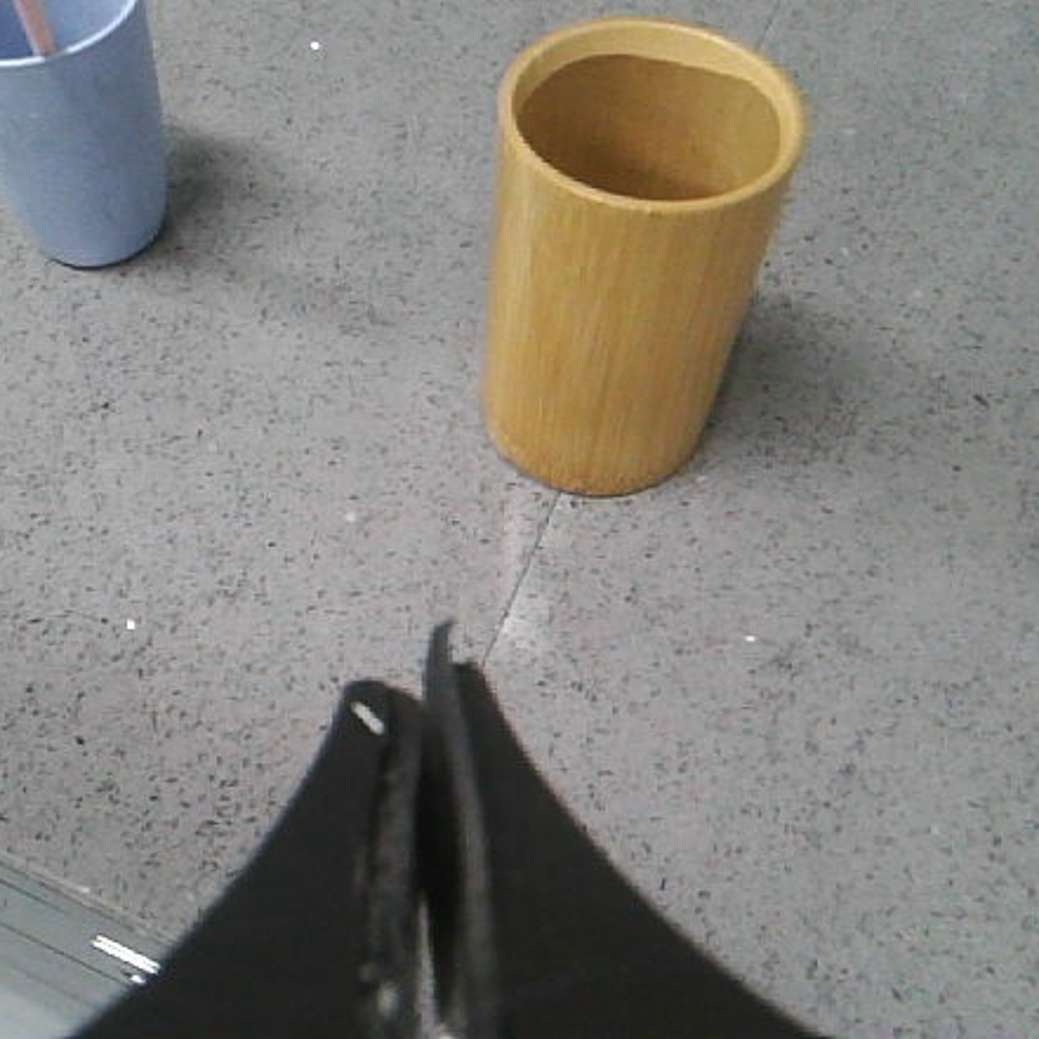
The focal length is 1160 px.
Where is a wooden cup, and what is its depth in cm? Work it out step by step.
Location: (651, 137)
Endpoints: (631, 491), (657, 21)
Span in the image = √((657 - 631)² + (491 - 21)²) = 471 px
Actual span ≈ 14.8 cm
Distance from the camera = focal length · actual span / span in the image = 1160 · 14.8 / 471 = 36.5 cm
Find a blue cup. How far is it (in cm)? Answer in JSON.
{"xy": [64, 126], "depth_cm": 39.4}
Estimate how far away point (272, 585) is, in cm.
38.0
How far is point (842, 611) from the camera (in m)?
0.370
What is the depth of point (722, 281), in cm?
31.8
